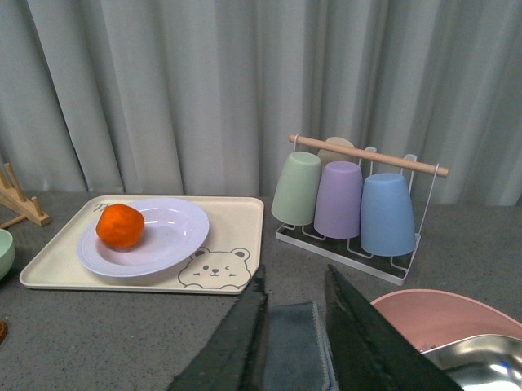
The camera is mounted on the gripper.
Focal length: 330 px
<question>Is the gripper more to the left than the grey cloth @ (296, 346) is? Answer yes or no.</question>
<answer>Yes.</answer>
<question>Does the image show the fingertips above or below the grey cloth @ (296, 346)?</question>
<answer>Above.</answer>
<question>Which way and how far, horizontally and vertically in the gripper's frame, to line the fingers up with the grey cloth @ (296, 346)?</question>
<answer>3.4 cm to the right, 28.4 cm down.</answer>
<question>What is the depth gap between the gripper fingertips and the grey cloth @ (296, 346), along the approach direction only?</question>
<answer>17.7 cm.</answer>
